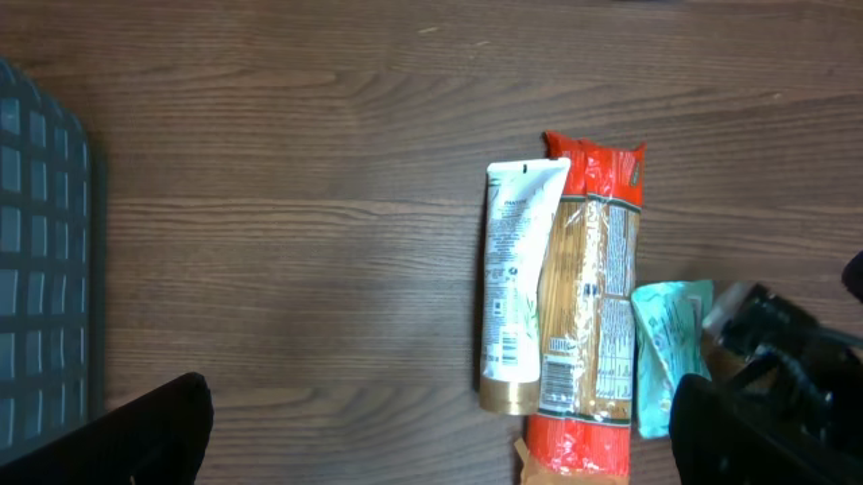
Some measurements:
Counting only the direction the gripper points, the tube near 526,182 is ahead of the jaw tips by 288 mm.
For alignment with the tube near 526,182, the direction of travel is right.
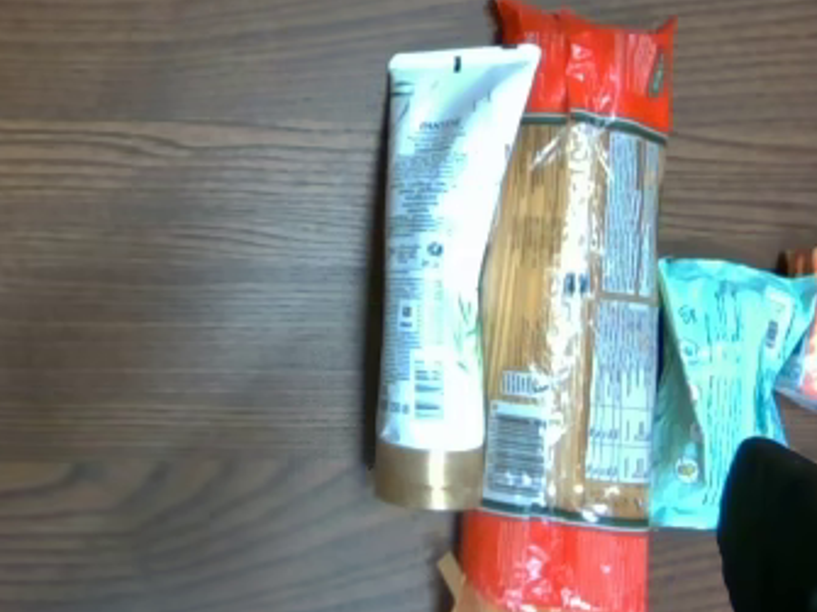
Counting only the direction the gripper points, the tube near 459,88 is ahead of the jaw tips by 286 mm.
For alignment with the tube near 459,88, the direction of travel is right.
